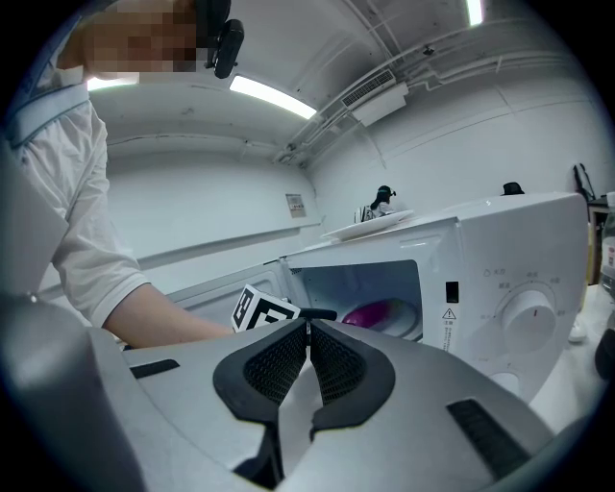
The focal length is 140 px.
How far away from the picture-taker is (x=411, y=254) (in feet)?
0.401

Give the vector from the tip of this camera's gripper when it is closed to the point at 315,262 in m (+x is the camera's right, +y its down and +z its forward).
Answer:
(0.019, -0.027, 0.147)

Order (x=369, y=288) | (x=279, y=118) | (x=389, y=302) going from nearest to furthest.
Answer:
(x=389, y=302)
(x=369, y=288)
(x=279, y=118)

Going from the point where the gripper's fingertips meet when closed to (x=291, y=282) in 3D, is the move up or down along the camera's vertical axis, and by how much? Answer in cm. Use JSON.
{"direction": "down", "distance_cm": 3.4}

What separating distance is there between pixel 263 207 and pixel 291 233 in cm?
77.6

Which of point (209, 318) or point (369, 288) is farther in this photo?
point (369, 288)

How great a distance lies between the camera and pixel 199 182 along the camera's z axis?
74.18 inches

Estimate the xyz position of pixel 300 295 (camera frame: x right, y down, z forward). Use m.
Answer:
(-0.022, 0.122, 0.365)

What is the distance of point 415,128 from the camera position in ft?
5.751

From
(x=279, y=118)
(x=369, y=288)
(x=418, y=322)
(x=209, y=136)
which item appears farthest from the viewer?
(x=279, y=118)

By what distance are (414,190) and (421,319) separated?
2.694 metres

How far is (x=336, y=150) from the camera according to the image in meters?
2.830

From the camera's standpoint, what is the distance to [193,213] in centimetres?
180.7

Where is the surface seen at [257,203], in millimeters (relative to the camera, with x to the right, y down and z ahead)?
(-953, -827, 2530)

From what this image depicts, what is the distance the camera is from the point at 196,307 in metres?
0.247

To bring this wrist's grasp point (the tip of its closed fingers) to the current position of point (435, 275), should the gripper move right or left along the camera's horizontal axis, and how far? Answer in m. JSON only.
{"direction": "right", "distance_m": 0.123}

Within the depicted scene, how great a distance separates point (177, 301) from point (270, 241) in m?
2.509

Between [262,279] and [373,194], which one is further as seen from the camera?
[373,194]

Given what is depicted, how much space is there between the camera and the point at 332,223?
3356 millimetres

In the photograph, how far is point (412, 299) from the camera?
1.119 feet

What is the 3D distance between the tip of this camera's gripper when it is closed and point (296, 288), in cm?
26.0

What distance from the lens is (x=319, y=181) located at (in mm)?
3337

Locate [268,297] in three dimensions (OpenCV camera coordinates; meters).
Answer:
(-0.053, 0.065, 0.182)

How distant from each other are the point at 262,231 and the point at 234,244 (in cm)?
54.7

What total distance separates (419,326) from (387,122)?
3.327 metres

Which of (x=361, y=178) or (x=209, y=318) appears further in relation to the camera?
(x=361, y=178)

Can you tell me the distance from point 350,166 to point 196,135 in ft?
9.207
